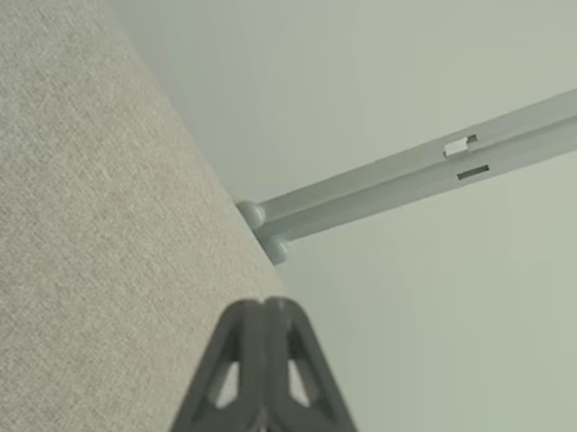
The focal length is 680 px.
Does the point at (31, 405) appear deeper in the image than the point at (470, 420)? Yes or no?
no
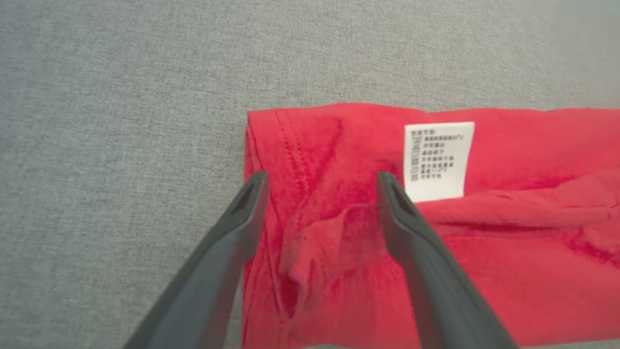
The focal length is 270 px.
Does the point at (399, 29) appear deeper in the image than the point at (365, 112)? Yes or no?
yes
